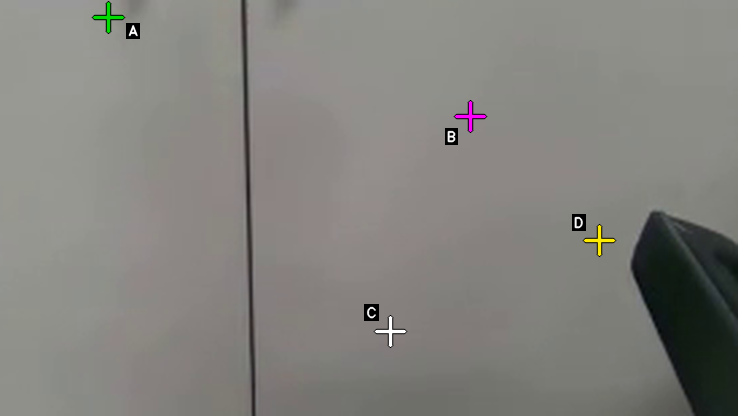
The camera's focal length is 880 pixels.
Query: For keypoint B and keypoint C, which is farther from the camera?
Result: Keypoint C.
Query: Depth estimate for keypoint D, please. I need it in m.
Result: Around 0.640 m.
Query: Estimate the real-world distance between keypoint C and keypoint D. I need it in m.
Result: Around 0.165 m.
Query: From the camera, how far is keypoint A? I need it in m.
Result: Around 0.487 m.
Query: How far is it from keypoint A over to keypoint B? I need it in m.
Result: Around 0.223 m.
